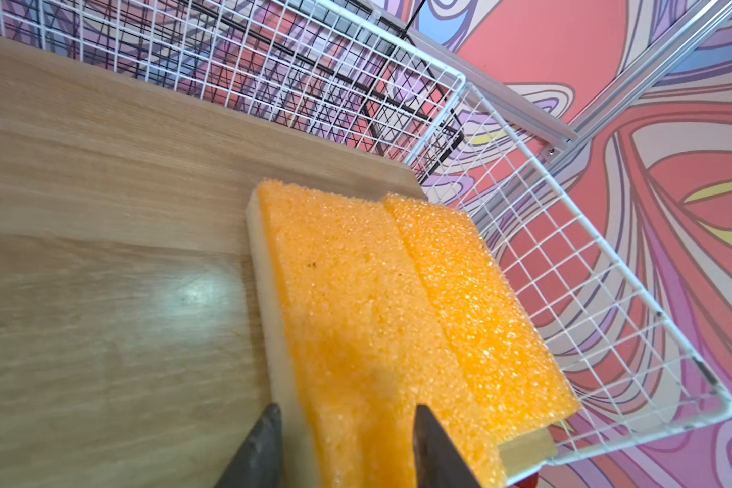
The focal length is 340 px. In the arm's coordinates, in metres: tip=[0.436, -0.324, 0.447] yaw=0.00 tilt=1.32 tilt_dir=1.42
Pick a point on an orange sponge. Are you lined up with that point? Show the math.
Orange sponge: at (516, 381)
Where the gripper would land, going straight down: (336, 433)
Offset right in the image ≈ 0.087 m
Offset up in the image ≈ 0.032 m
Image right, in the arm's axes = (cos(yaw), sin(yaw)) = (cos(0.00), sin(0.00)) = (1.000, 0.000)
Image up, in the arm's axes = (-sin(yaw), cos(yaw)) = (0.000, 1.000)
Move = offset right · image right + offset up · image up = 0.087 · (1.000, 0.000) + 0.032 · (0.000, 1.000) = (0.087, 0.032) m
New position = tip + move = (0.436, -0.324) + (0.087, 0.032) = (0.523, -0.292) m
Distance to move = √(0.087² + 0.032²) = 0.093 m
Lined up (within 0.02 m)? 0.093 ≥ 0.02, so no
